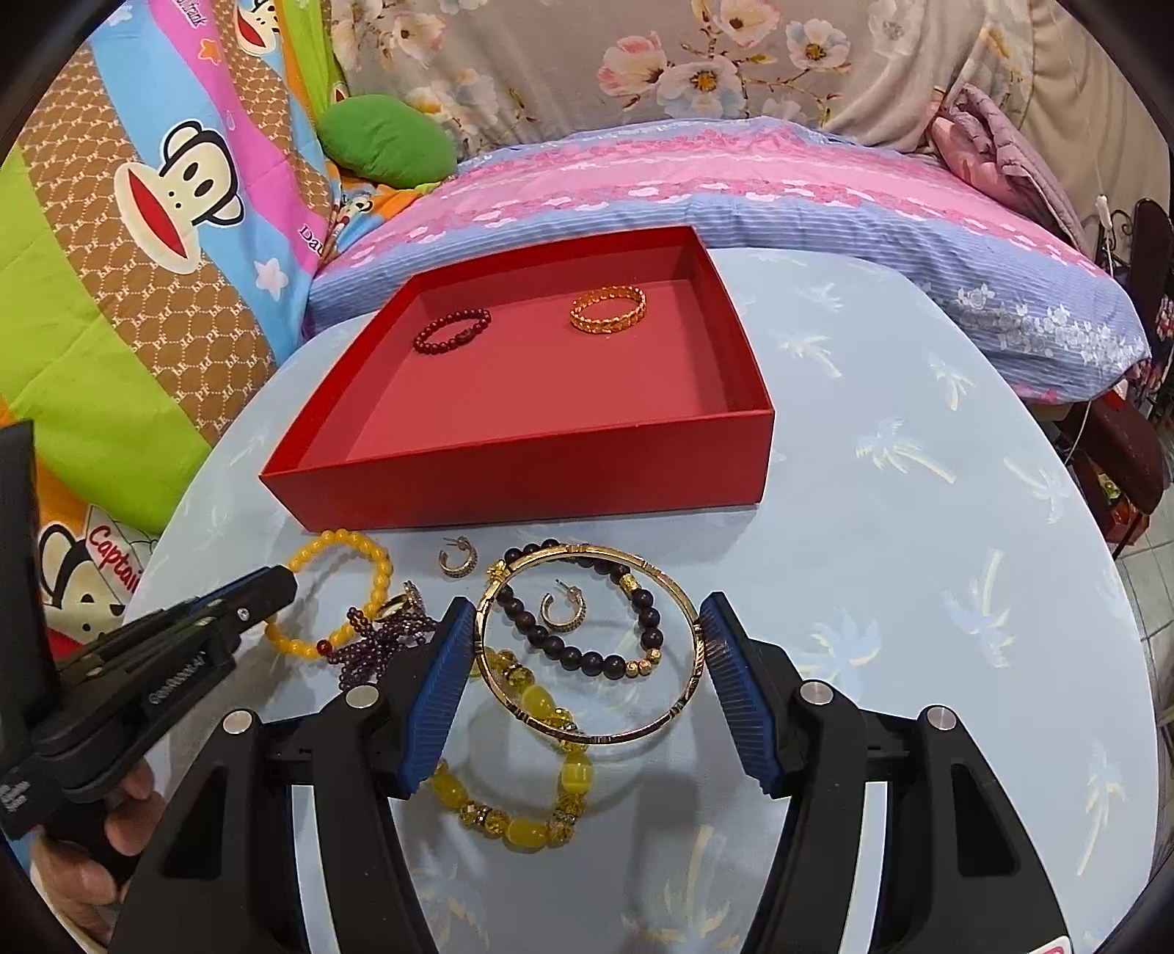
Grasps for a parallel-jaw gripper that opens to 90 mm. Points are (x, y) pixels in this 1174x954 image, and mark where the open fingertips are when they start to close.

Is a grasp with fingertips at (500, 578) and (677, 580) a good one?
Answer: Yes

